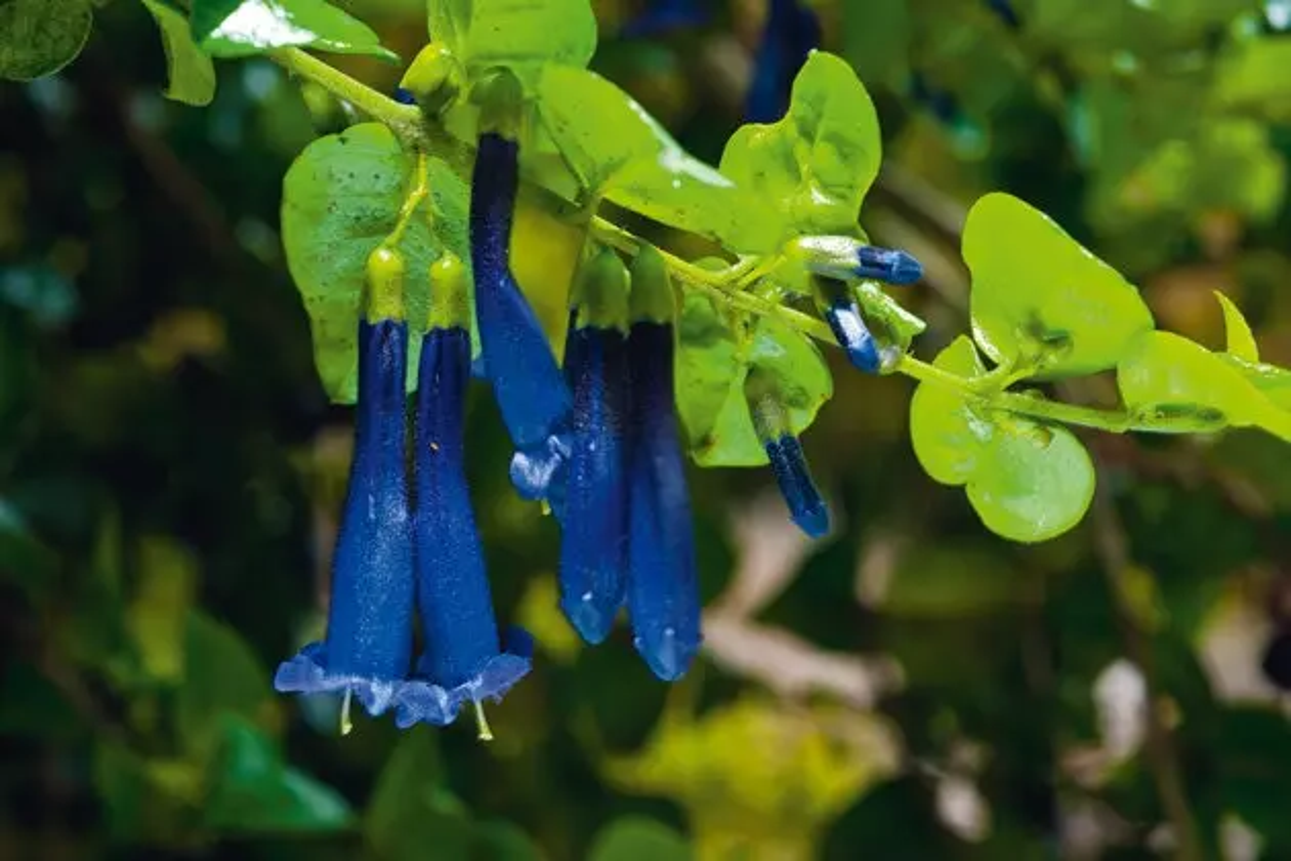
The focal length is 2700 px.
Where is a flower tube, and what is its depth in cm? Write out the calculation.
Position in the image: (449, 531)
Endpoints: (441, 257), (482, 736)
Apparent size = sqrt((482 - 441)**2 + (736 - 257)**2) = 481 px
True size ~ 4.6 cm
Distance from the camera = focal length * true size / apparent size = 2700 * 4.6 / 481 = 25.8 cm
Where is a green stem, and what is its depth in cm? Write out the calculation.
Position in the image: (720, 281)
Endpoints: (271, 54), (1162, 429)
Apparent size = sqrt((1162 - 271)**2 + (429 - 54)**2) = 967 px
True size ~ 8.9 cm
Distance from the camera = focal length * true size / apparent size = 2700 * 8.9 / 967 = 24.9 cm
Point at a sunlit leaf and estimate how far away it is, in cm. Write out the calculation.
Position in the image: (644, 162)
Endpoints: (539, 89), (767, 244)
Apparent size = sqrt((767 - 539)**2 + (244 - 89)**2) = 276 px
True size ~ 2.4 cm
Distance from the camera = focal length * true size / apparent size = 2700 * 2.4 / 276 = 23.5 cm
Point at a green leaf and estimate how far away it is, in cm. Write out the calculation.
Position in the image: (351, 230)
Endpoints: (337, 400), (380, 124)
Apparent size = sqrt((380 - 337)**2 + (400 - 124)**2) = 279 px
True size ~ 2.7 cm
Distance from the camera = focal length * true size / apparent size = 2700 * 2.7 / 279 = 26.1 cm
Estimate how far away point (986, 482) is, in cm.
25.8
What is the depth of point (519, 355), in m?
0.25
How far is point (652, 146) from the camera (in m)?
0.23
